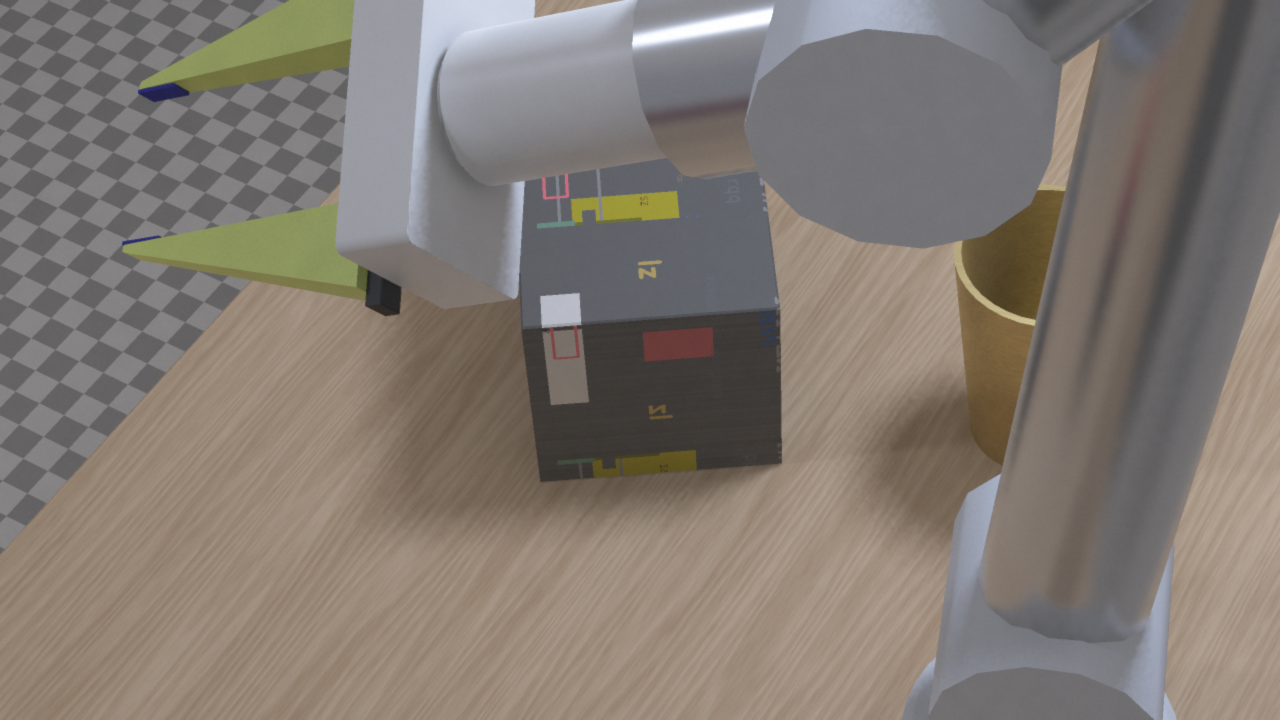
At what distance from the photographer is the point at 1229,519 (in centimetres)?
108.7

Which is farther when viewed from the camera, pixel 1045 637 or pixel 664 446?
pixel 664 446

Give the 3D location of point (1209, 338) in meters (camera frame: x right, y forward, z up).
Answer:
(0.165, 0.768, 0.006)

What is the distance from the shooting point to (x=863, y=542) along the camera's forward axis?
108.8 centimetres

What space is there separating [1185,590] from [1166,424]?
0.938ft

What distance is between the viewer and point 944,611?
93.7 centimetres

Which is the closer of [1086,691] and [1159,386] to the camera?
[1159,386]

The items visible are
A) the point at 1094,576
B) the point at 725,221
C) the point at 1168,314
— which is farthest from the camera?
the point at 725,221

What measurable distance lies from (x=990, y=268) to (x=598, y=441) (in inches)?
6.94

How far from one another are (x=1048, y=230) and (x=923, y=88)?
1.400ft

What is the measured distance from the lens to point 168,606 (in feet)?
3.557

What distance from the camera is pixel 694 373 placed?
1067 mm

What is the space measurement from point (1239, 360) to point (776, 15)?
51.5 centimetres

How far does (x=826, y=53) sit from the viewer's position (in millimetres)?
661

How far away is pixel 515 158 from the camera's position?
0.752m

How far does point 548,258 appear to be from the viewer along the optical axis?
1.063m

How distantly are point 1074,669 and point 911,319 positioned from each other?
0.312m

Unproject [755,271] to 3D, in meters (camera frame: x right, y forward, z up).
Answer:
(0.046, 1.053, 0.035)

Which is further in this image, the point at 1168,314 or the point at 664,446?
the point at 664,446

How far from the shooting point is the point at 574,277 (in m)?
1.056

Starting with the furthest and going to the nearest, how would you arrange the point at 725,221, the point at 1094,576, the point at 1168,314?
the point at 725,221 > the point at 1094,576 > the point at 1168,314

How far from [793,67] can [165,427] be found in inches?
21.53

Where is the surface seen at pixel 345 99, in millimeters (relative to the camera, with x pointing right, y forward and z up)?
(-259, 2324, 229)
